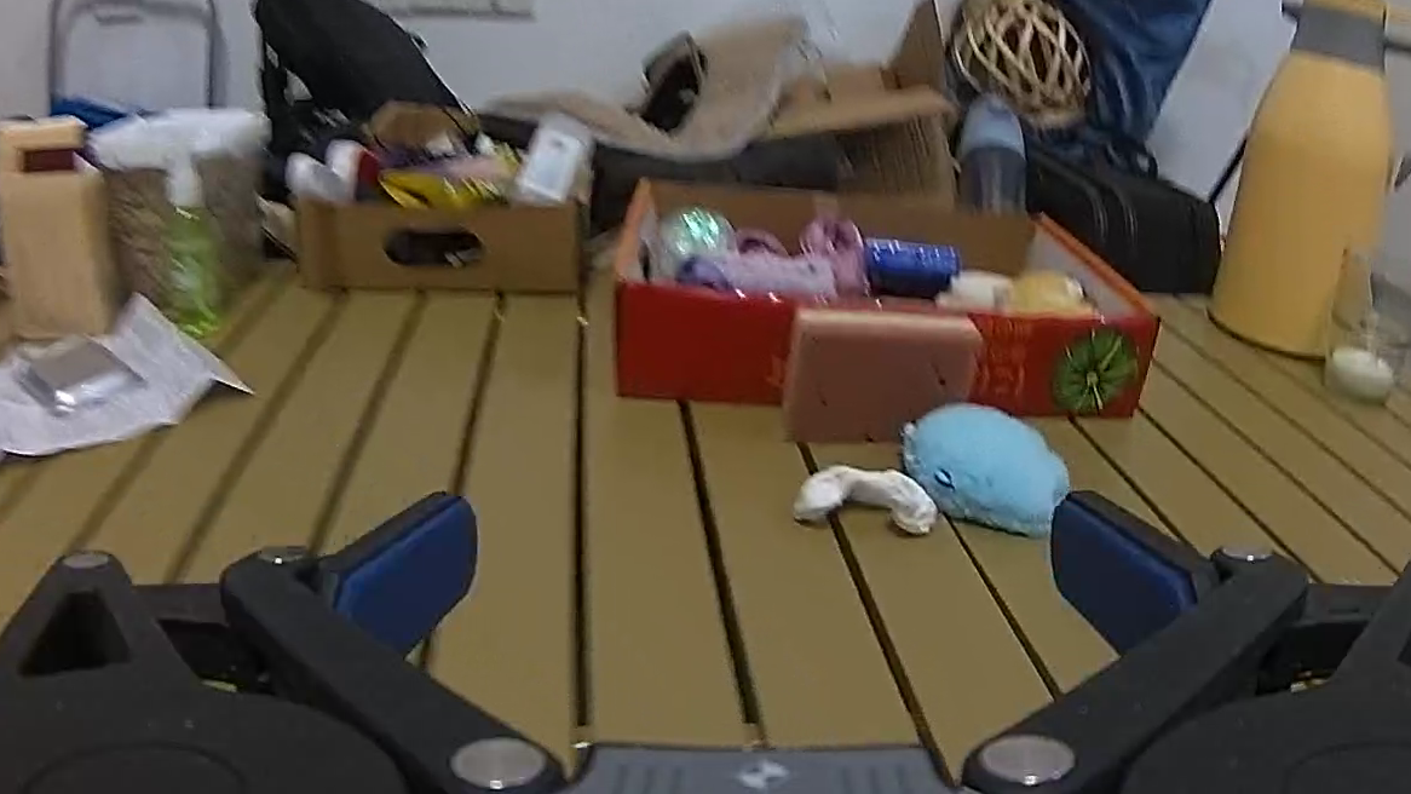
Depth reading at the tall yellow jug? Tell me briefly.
About 0.618 m.
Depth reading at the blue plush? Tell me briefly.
About 0.416 m.
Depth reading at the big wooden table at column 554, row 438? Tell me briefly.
About 0.452 m.
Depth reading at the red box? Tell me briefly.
About 0.492 m.
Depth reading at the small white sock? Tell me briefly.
About 0.409 m.
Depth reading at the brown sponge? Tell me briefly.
About 0.464 m.
